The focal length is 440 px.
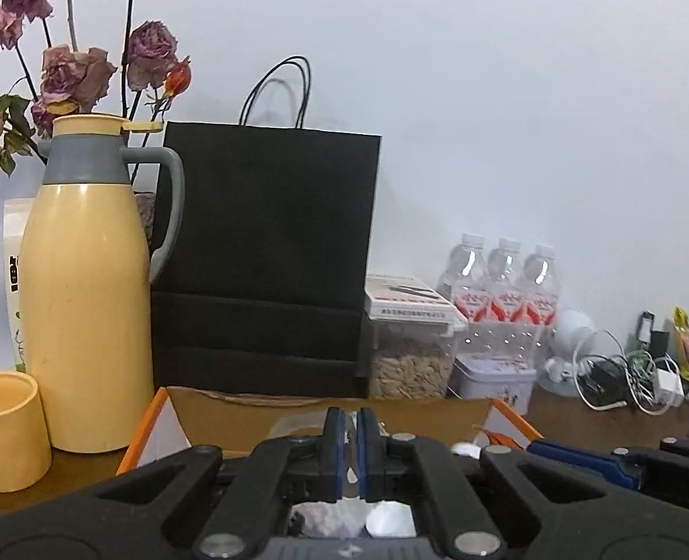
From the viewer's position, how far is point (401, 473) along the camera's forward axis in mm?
90

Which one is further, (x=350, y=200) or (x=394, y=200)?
(x=394, y=200)

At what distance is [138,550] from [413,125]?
0.62 metres

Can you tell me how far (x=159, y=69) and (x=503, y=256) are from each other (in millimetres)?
521

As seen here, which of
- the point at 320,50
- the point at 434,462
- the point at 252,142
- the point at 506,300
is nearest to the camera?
the point at 434,462

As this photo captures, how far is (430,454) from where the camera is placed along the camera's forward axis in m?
0.09

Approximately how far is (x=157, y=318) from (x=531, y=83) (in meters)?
0.64

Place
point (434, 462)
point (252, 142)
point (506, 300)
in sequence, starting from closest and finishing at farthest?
point (434, 462) → point (252, 142) → point (506, 300)

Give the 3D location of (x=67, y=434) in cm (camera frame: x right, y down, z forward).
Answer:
(-26.3, 14.1, 33.2)

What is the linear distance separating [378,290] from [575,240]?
385 mm

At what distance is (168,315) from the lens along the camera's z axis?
48.9cm

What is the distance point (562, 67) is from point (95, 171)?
27.11 inches

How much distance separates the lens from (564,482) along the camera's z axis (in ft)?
0.24

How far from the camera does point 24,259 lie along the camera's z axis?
1.036ft

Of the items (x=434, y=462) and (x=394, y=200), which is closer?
(x=434, y=462)

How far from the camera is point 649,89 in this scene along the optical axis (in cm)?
62.2

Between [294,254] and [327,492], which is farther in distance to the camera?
[294,254]

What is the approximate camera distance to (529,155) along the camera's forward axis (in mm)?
622

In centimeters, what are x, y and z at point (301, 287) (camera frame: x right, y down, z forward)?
(-4.9, 0.9, 50.1)

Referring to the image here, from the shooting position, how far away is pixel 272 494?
7.1 cm

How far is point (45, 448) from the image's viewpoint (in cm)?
30.6

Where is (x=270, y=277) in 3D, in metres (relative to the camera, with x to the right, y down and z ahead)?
(-0.085, -0.003, 0.498)

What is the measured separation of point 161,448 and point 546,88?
2.345 ft
